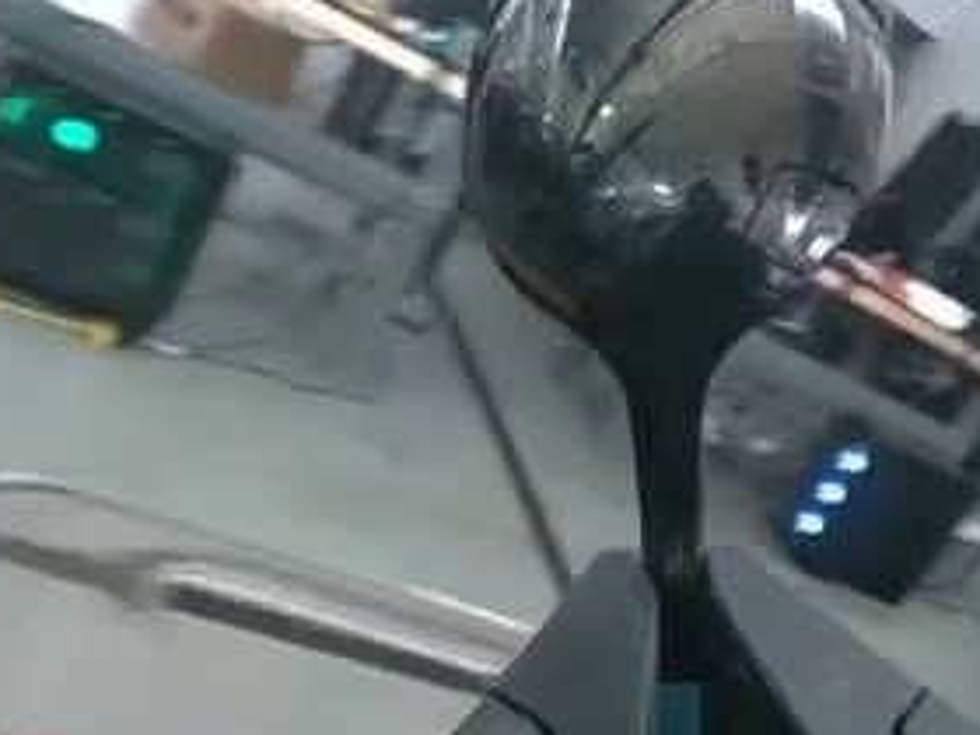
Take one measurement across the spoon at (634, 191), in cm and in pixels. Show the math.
Physical size ≈ 3.5 cm
Endpoints: (466, 120), (817, 269)
Size in pixels = √((817 − 466)² + (269 − 120)²) = 381 px
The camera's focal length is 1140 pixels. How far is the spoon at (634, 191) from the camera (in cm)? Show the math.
Distance = focal length × physical size / size in pixels = 1140 × 3.5 / 381 = 10.5 cm
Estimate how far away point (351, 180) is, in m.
2.938
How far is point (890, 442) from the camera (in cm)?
356.2
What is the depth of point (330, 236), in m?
3.431
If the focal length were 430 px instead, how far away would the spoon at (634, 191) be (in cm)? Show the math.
Distance = focal length × physical size / size in pixels = 430 × 3.5 / 381 = 4.0 cm
